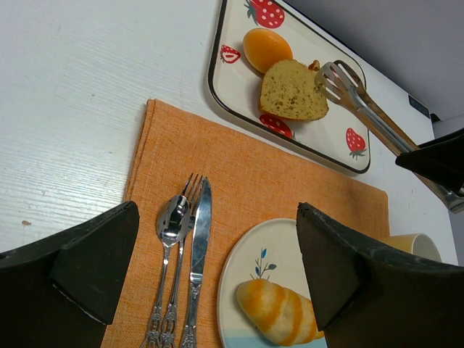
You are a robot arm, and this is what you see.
Suppose the cutlery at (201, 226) and the croissant switched positions. On which side of the cutlery would the croissant then be, right or left?
left
Counting objects from the left edge of the photo, would the croissant be counted before the cup?
yes
Scanning the photo from top to bottom, which of the cutlery or the croissant would you reach last?
the croissant
As a shutter curtain closes across the frame starting from the right, which is hidden last, the orange bun or the cup?
the orange bun
